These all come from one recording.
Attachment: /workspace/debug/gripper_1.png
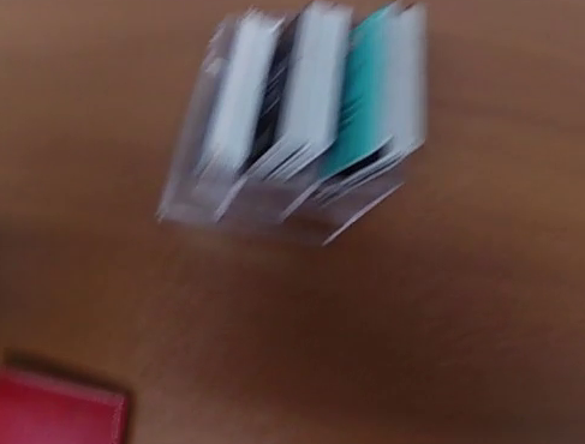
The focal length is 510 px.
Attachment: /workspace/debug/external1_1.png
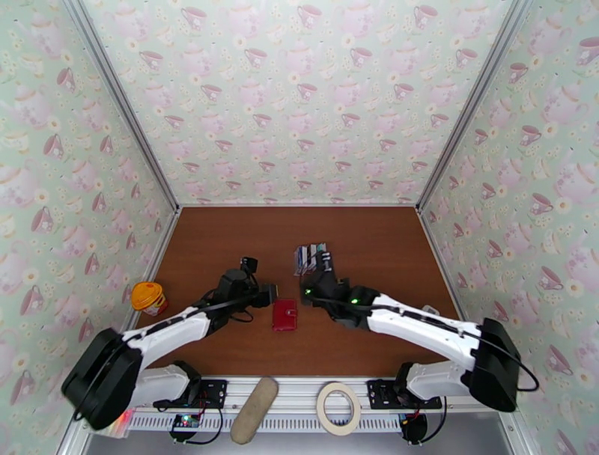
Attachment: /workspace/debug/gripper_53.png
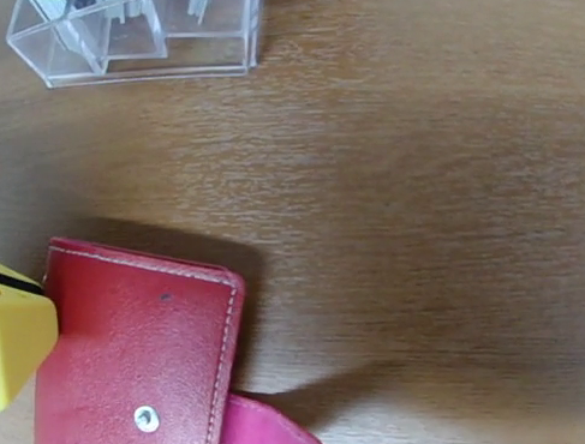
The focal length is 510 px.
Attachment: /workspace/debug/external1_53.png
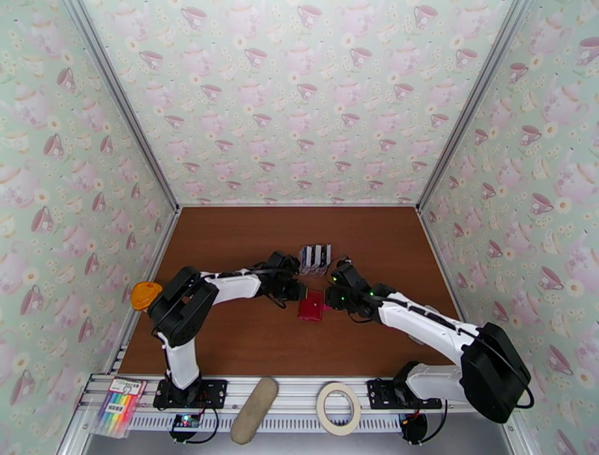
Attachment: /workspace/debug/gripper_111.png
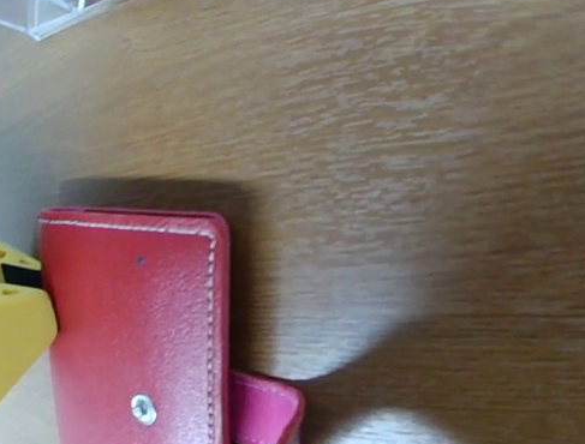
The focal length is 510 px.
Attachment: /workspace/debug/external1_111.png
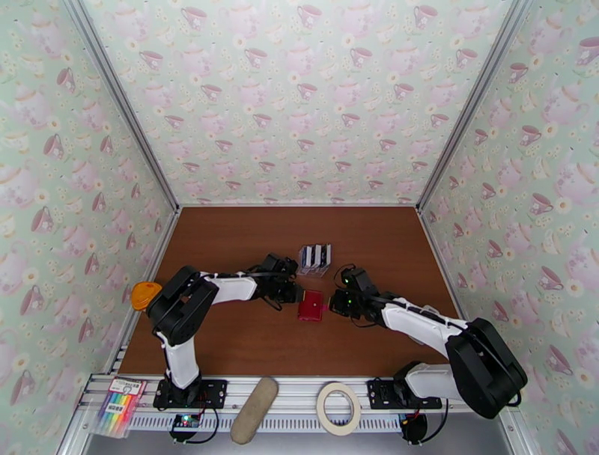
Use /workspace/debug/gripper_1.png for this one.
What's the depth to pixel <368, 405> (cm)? 23.2 cm
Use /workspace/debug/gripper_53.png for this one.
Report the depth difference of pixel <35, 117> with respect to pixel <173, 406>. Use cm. 4.3 cm
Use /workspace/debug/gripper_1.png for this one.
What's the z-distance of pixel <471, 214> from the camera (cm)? 26.9 cm
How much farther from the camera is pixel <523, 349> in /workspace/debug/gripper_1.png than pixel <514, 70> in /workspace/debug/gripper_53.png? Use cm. 8.9 cm
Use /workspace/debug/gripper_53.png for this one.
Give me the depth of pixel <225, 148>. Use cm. 17.4 cm
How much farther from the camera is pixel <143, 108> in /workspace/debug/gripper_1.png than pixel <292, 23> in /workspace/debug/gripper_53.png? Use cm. 12.0 cm
